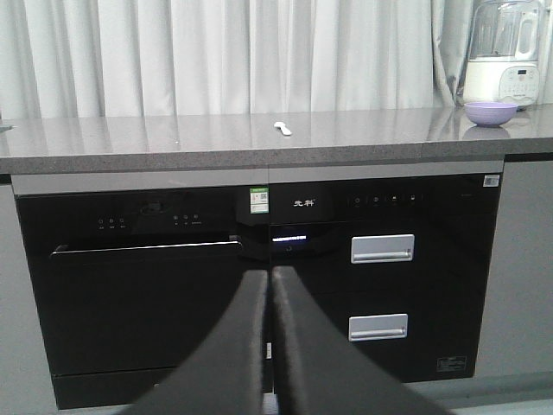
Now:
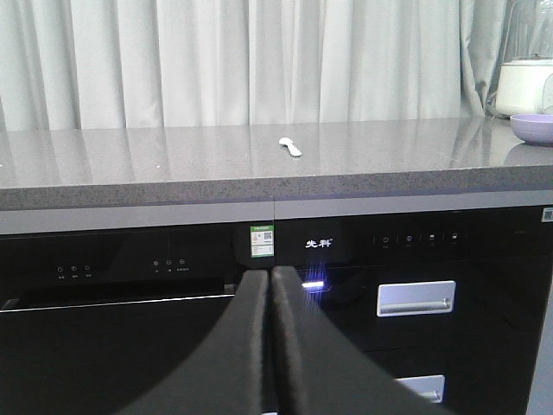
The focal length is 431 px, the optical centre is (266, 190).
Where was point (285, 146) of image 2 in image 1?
[279, 128]
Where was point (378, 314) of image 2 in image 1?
[352, 261]
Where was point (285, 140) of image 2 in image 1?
[279, 123]
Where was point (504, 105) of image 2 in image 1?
[469, 96]
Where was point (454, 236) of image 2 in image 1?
[413, 198]
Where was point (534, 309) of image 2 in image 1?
[480, 259]
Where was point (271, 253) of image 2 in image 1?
[266, 210]
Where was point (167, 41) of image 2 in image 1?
[179, 41]
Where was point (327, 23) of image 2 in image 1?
[317, 26]
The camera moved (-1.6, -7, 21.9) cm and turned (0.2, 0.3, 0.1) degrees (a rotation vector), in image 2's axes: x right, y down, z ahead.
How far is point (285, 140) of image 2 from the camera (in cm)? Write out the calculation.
In image 1: (279, 123)
Lens distortion: small
With the camera's turn undone = (279, 123) rotated by (-0.2, -0.3, -0.1) degrees = (277, 125)
Disparity in y = 125 - 140 = -15 px
Pixels from centre = 125 - 190 = -65 px
Depth = (focal length * move down - pixels from centre * move ahead) / disparity = (431 * (-7) - (-65) * 21.9) / (-15) = (-3017 - (-1423.5)) / (-15) = -1593.5 / (-15) = 106.2 cm
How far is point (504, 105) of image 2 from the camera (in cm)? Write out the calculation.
In image 1: (469, 96)
Lens distortion: small
With the camera's turn undone = (469, 96) rotated by (-0.2, -0.3, -0.1) degrees = (466, 97)
Disparity in x = 466 - 504 = -38 px
Pixels from centre = 466 - 266 = 200 px
Depth = (focal length * move right - pixels from centre * move ahead) / disparity = (431 * (-1.6) - 200 * 21.9) / (-38) = (-689.6 - 4380) / (-38) = -5069.6 / (-38) = 133.4 cm
